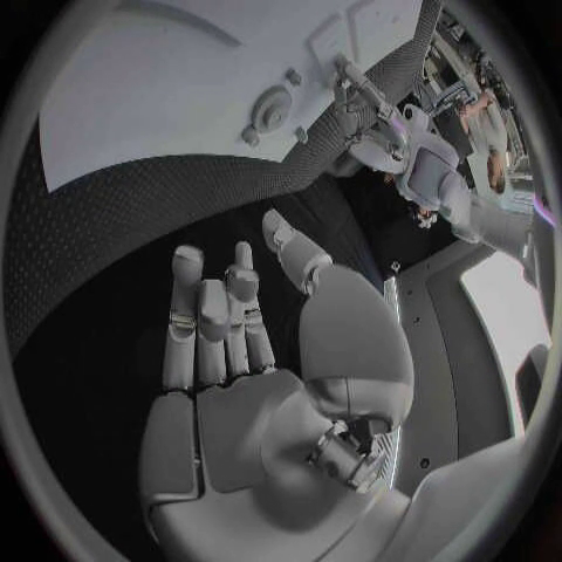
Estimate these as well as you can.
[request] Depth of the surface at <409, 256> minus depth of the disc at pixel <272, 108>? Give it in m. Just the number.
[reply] 2.929
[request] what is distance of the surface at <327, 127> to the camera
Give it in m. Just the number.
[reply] 0.313
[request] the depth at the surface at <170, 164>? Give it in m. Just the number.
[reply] 0.138
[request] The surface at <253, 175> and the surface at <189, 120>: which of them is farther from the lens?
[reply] surface at <253, 175>
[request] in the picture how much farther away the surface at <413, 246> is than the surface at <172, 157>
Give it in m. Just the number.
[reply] 2.728
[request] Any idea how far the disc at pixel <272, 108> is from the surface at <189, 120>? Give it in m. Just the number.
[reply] 0.100
